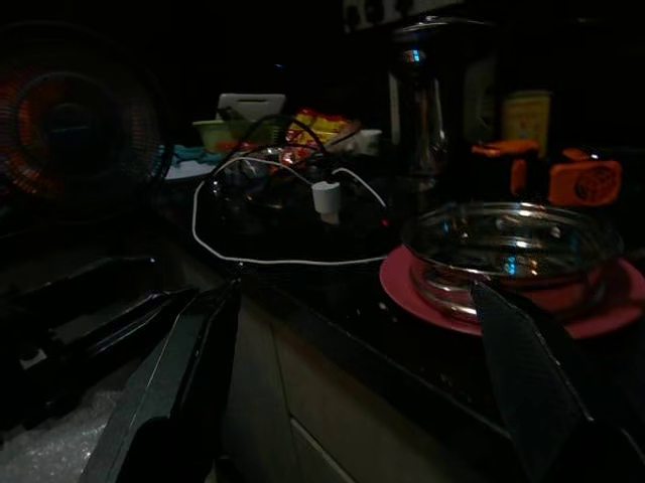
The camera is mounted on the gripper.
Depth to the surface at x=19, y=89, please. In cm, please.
Depth: 66.3 centimeters.
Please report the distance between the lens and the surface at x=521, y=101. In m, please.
That's 0.633 meters.
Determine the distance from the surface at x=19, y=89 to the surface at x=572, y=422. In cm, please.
Looks like 84.5 centimeters.
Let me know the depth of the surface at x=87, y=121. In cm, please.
Close to 70.9 centimeters.
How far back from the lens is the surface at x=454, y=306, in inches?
Estimated at 12.1 inches.
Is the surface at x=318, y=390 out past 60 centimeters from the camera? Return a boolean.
false
